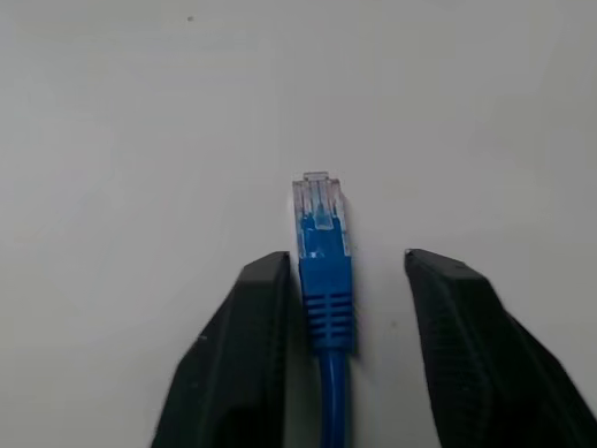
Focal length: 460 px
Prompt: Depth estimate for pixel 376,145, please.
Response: 12.0 centimeters

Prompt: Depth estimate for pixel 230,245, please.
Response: 10.7 centimeters

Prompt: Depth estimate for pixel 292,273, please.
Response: 9.9 centimeters

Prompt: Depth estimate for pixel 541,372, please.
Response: 6.2 centimeters

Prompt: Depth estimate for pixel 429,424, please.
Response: 9.1 centimeters

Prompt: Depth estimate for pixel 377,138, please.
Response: 12.1 centimeters

